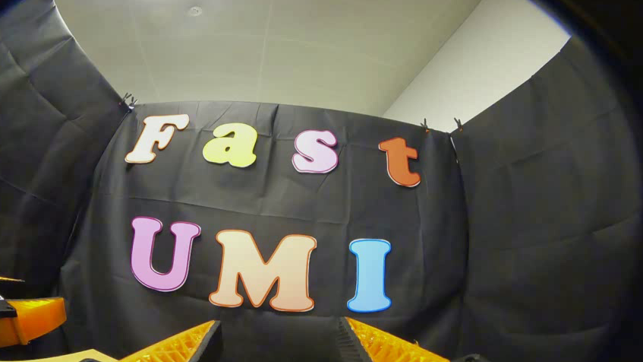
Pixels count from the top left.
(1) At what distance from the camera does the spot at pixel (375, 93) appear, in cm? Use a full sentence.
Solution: Relative to the camera, the spot at pixel (375, 93) sits at a depth of 273.3 centimeters.
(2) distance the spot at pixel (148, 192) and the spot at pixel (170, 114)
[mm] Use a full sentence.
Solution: In the real scene, the spot at pixel (148, 192) and the spot at pixel (170, 114) are separated by 493 millimeters, point to point.
